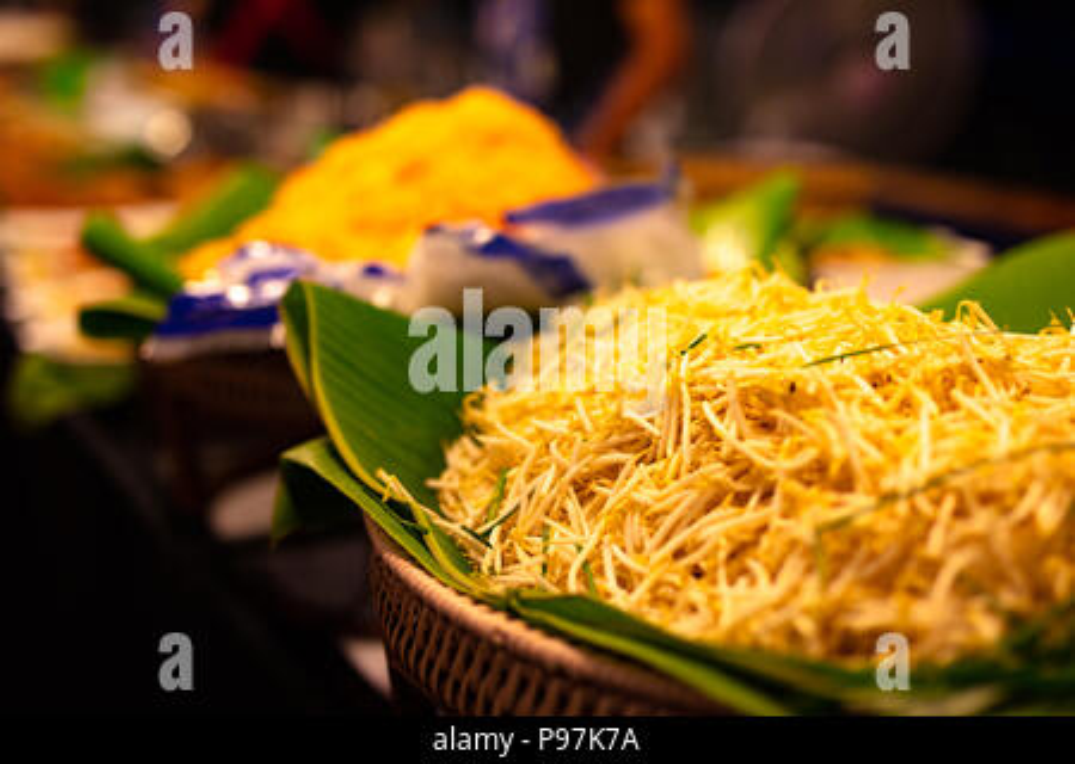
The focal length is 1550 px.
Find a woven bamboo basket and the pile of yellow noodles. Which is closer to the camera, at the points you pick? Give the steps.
Woven bamboo basket: at (500, 655), depth ≈ 72.6 cm
Pile of yellow noodles: at (412, 180), depth ≈ 134.0 cm
Compare the depths: 72.6 < 134.0
Answer: woven bamboo basket
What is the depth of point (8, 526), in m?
1.692
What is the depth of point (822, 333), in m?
0.860
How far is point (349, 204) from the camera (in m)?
1.331
